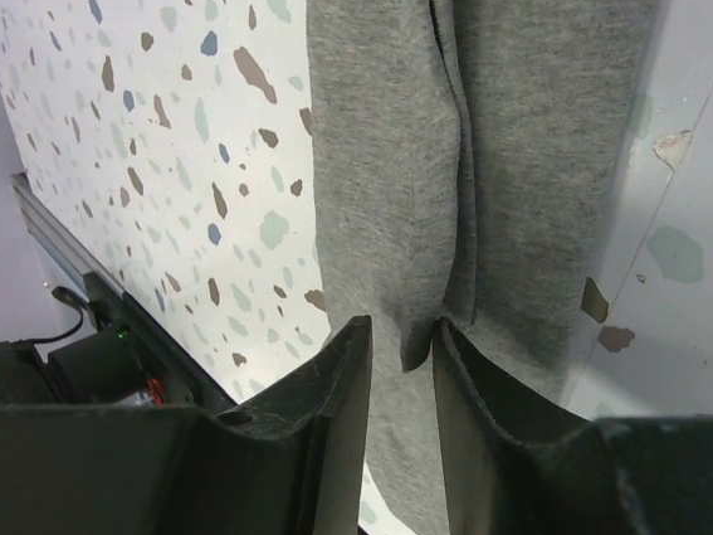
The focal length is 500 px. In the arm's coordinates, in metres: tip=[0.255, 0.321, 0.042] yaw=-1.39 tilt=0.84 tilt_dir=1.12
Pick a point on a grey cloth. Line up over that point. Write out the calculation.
Grey cloth: pixel (552, 30)
Spot straight below the gripper: (408, 320)
Gap right in the picture ≈ 0.027 m
Gap up in the picture ≈ 0.081 m
Picture right, in the arm's axes = (cos(yaw), sin(yaw)) = (cos(-1.39), sin(-1.39)) = (0.180, -0.984)
Picture up, in the arm's axes = (-sin(yaw), cos(yaw)) = (0.984, 0.180)
Move = gap right * picture right + gap up * picture up = 0.027 * (0.180, -0.984) + 0.081 * (0.984, 0.180) = (0.085, -0.012) m
Goal = tip + move = (0.255, 0.321) + (0.085, -0.012) = (0.340, 0.309) m
Length of the move = sqrt(0.085^2 + (-0.012)^2) = 0.086 m
Already lined up (within 0.02 m)? 0.086 >= 0.02, so no
